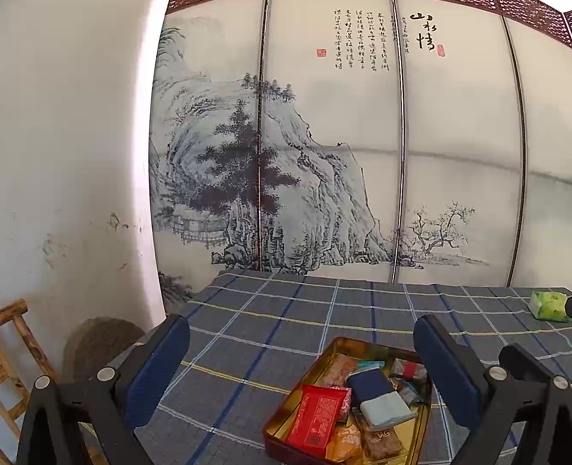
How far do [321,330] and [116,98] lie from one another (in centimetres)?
111.2

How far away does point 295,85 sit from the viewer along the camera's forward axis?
2.736 feet

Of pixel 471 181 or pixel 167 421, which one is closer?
pixel 167 421

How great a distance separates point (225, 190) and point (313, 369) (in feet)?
2.463

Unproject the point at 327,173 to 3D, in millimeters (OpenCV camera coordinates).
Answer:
(140, -201, 884)

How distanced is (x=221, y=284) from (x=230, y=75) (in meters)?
0.747

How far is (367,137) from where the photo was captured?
2.737 feet

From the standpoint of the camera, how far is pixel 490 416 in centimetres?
4.1

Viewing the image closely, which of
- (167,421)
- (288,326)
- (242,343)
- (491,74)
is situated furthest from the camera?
(491,74)

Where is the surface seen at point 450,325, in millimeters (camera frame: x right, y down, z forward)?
(381, 217, 509)

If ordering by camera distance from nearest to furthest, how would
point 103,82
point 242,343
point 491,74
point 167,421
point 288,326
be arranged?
point 167,421
point 242,343
point 288,326
point 491,74
point 103,82

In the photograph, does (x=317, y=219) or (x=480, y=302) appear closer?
(x=480, y=302)

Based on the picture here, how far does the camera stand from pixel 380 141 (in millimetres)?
830

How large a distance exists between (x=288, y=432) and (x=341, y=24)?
1154 millimetres

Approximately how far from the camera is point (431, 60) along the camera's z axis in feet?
2.354

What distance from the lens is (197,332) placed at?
1.684ft

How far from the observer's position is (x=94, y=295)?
32.82 inches

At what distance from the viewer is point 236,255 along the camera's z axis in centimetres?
100.6

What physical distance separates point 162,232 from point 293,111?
715 mm

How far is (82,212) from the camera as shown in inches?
30.51

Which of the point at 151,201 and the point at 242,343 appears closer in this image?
the point at 242,343

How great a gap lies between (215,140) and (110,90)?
0.518 metres

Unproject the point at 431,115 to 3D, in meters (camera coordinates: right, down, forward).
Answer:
(0.501, -0.413, 0.766)
